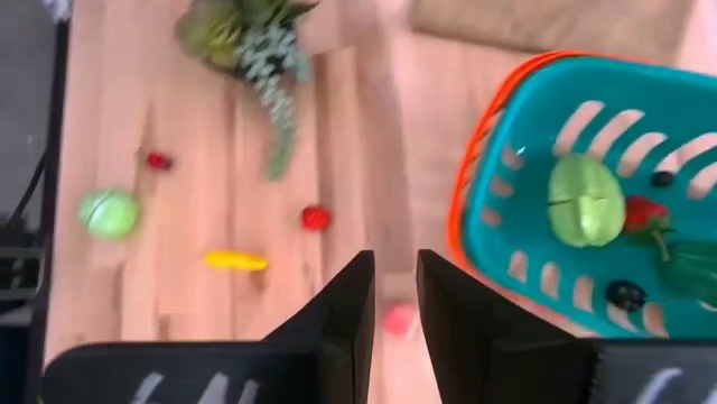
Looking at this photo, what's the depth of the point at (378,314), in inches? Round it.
roughly 13 inches
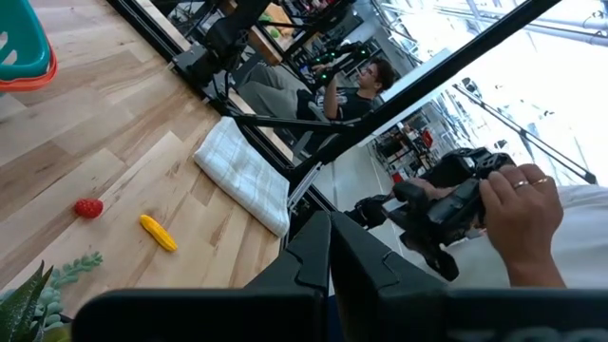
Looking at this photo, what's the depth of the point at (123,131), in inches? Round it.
roughly 19 inches
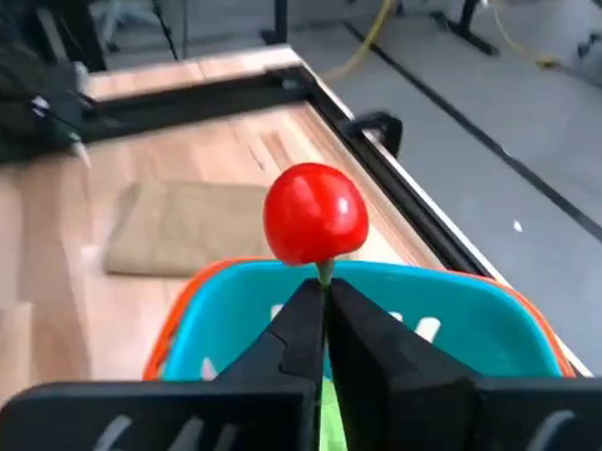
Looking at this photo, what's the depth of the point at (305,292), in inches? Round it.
roughly 4 inches
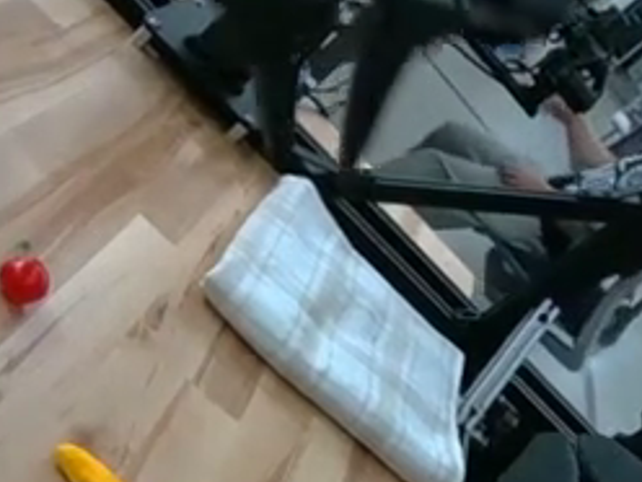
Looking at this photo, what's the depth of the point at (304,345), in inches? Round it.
roughly 24 inches
